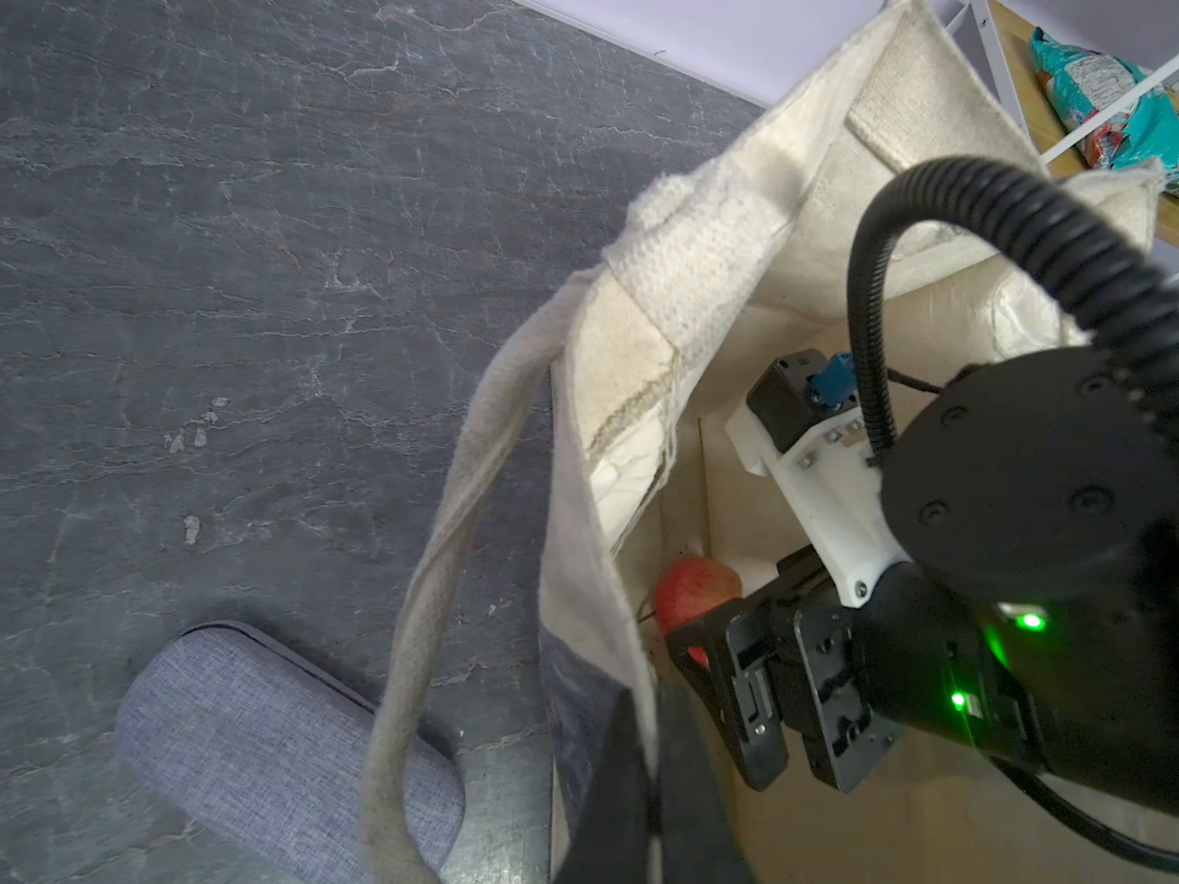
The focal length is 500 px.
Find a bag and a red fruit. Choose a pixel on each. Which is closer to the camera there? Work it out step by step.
Bag: at (714, 289), depth ~ 10.8 cm
Red fruit: at (699, 584), depth ~ 31.0 cm
Comparison: 10.8 < 31.0
Answer: bag
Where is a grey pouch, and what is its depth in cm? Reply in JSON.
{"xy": [242, 728], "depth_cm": 22.2}
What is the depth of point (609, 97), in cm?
47.8
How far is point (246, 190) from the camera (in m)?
0.325
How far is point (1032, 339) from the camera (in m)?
0.216
